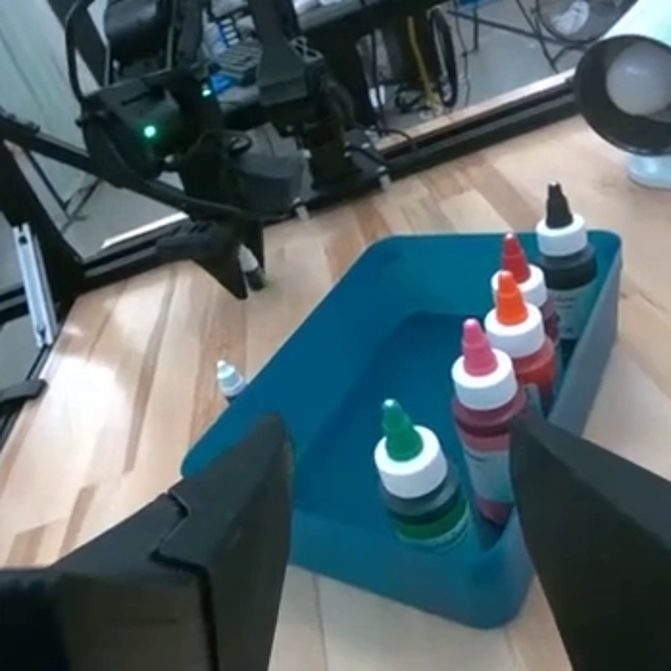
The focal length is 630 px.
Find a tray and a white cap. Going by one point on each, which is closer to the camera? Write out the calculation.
Tray: at (372, 350), depth: about 48.3 cm
White cap: at (410, 477), depth: about 24.9 cm
Depths: 24.9 < 48.3
Answer: white cap
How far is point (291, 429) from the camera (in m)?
0.413
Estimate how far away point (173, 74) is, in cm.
48.9
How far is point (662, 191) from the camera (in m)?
0.550
